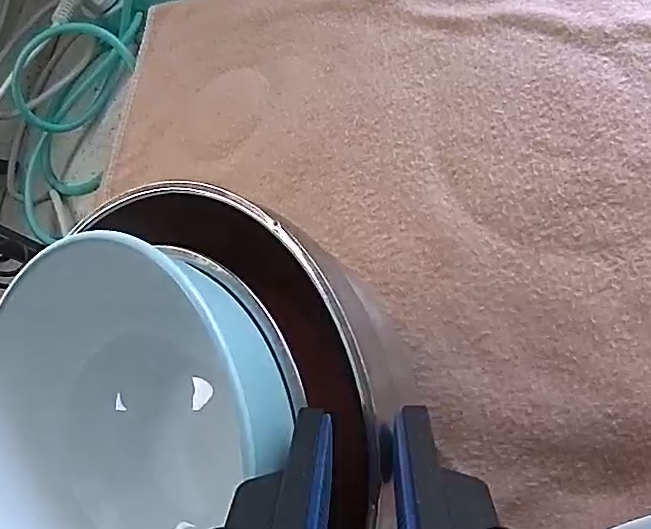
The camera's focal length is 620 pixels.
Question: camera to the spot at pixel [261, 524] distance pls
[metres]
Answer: roughly 0.087 metres

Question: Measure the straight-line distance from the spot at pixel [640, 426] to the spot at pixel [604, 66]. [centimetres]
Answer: roughly 13.2 centimetres

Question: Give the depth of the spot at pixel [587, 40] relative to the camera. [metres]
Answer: roughly 0.213 metres

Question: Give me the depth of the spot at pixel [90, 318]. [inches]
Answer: roughly 6.4 inches

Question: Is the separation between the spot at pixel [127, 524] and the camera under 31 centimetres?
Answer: yes

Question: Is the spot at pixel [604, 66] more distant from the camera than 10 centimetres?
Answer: yes

